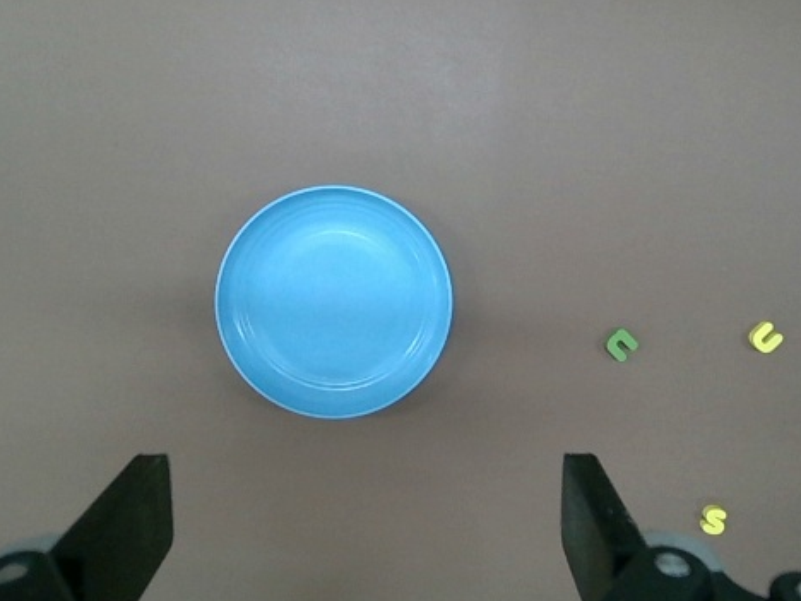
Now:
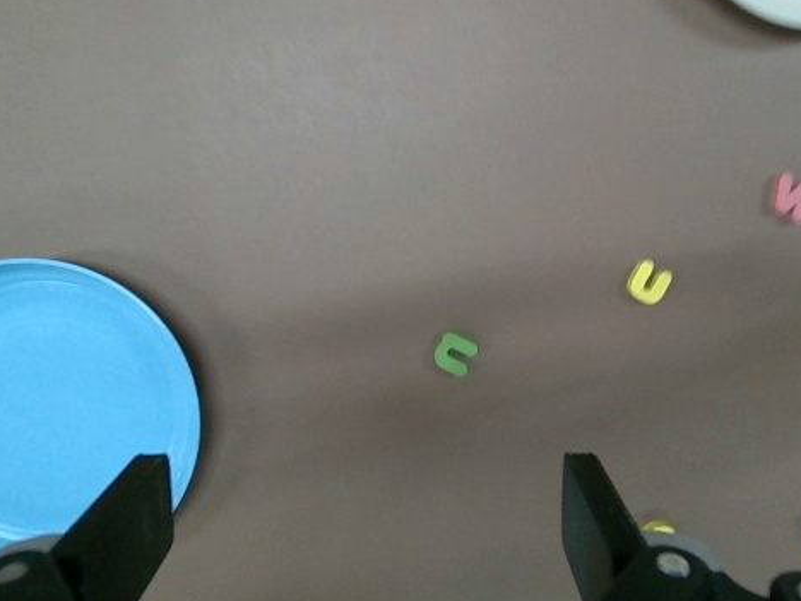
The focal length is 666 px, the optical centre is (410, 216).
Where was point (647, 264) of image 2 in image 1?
[769, 325]
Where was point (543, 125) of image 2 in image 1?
[729, 208]
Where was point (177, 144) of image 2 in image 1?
[481, 144]
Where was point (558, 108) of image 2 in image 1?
[743, 199]
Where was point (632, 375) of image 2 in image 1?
[733, 398]
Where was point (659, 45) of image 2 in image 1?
out of view
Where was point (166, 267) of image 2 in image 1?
[447, 226]
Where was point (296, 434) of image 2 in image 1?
[496, 367]
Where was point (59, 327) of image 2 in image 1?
[363, 244]
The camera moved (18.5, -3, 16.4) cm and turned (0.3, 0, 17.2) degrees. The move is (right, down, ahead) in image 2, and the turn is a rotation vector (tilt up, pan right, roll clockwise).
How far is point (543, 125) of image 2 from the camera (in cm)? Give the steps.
Match in image 1: (729, 208)
Lens distortion: small
Corrected for the turn = (729, 208) rotated by (-0.3, 0, -17.2) degrees = (713, 118)
Disparity in x = 713 - 543 = 170 px
Pixels from centre = 713 - 410 = 303 px
Depth = (focal length * move right - pixels from centre * move ahead) / disparity = (666 * 18.5 - 303 * 16.4) / 170 = (12321 - 4969.2) / 170 = 7351.8 / 170 = 43.2 cm
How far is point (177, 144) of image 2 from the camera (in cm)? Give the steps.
Match in image 1: (481, 144)
Lens distortion: small
Corrected for the turn = (481, 144) rotated by (-0.3, 0, -17.2) degrees = (457, 130)
Disparity in x = 457 - 177 = 280 px
Pixels from centre = 457 - 410 = 47 px
Depth = (focal length * move right - pixels from centre * move ahead) / disparity = (666 * 18.5 - 47 * 16.4) / 280 = (12321 - 770.8) / 280 = 11550.2 / 280 = 41.3 cm
